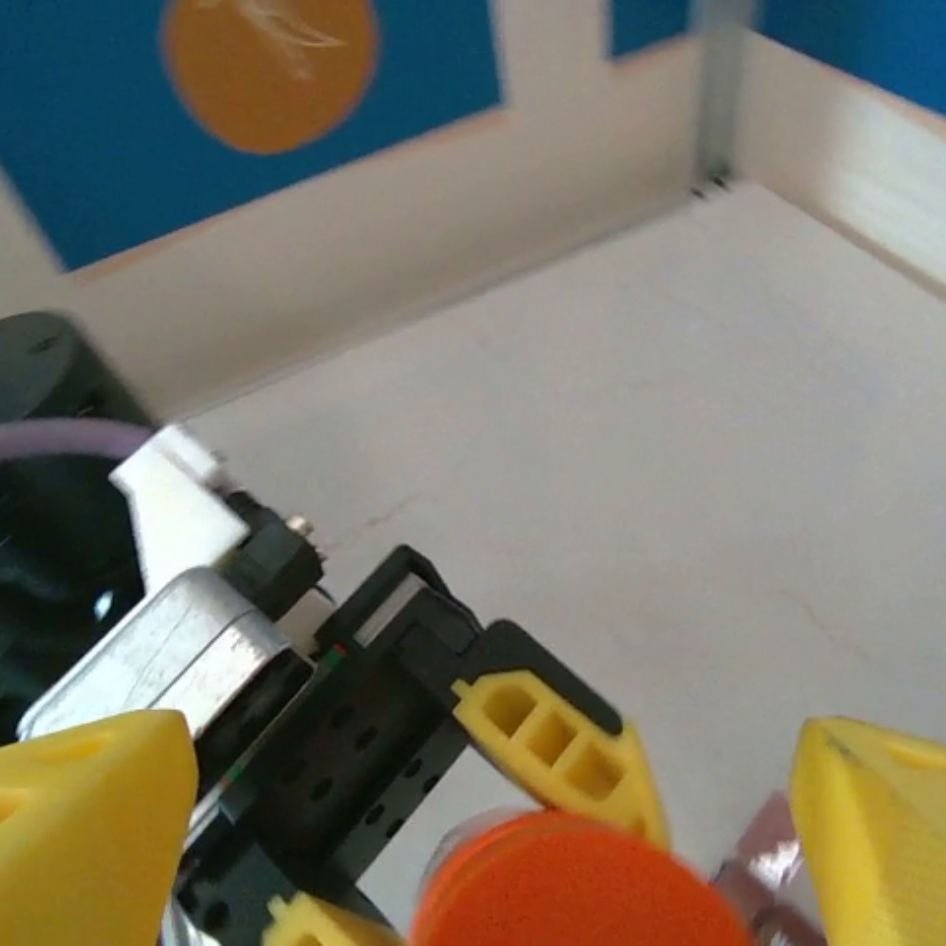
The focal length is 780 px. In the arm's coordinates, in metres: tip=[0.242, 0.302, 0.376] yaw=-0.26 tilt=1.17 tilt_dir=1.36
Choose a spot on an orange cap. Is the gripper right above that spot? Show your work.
Orange cap: at (554, 878)
Going straight down, the gripper lands at: (512, 807)
Offset right in the picture ≈ 0.005 m
Offset up in the picture ≈ -0.009 m
Picture right, in the arm's axes = (cos(yaw), sin(yaw)) = (cos(-0.26), sin(-0.26)) = (0.966, -0.257)
Picture up, in the arm's axes = (-sin(yaw), cos(yaw)) = (0.257, 0.966)
Move = offset right × picture right + offset up × picture up = 0.005 × (0.966, -0.257) + (-0.009) × (0.257, 0.966) = (0.003, -0.010) m
Target = tip + move = (0.242, 0.302) + (0.003, -0.010) = (0.245, 0.292) m
Distance to move = √(0.003² + (-0.010)²) = 0.010 m
Lined up (within 0.02 m)? 0.010 < 0.02, so yes
